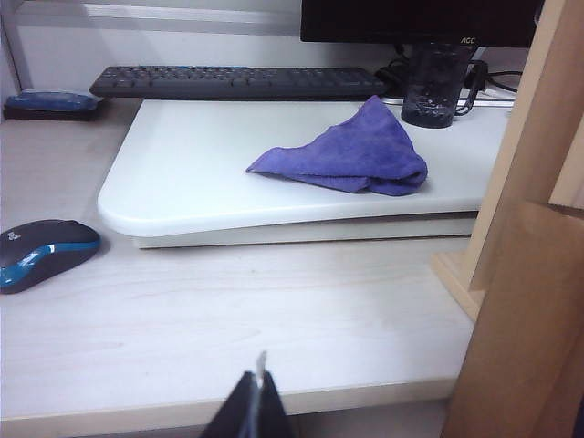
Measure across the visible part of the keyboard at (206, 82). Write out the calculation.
Physical size ≈ 44.1 cm
Edges: (95, 82), (383, 84)
Apparent size = √((383 − 95)² + (84 − 82)²) = 288 px
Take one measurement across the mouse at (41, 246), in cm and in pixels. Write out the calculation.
Physical size ≈ 5.0 cm
Edges: (31, 223), (54, 274)
Apparent size = √((54 − 31)² + (274 − 223)²) = 56 px
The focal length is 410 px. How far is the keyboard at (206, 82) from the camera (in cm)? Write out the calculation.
Depth = focal length × physical size ÷ apparent size = 410 × 44.1 ÷ 288 = 62.8 cm
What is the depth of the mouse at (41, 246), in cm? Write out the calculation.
Depth = focal length × physical size ÷ apparent size = 410 × 5.0 ÷ 56 = 36.6 cm
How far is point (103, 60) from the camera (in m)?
0.739
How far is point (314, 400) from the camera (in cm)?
28.1
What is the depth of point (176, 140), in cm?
48.0
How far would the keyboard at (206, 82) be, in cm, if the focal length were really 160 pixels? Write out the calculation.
Depth = focal length × physical size ÷ apparent size = 160 × 44.1 ÷ 288 = 24.5 cm
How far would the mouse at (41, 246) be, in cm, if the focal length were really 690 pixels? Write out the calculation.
Depth = focal length × physical size ÷ apparent size = 690 × 5.0 ÷ 56 = 61.6 cm
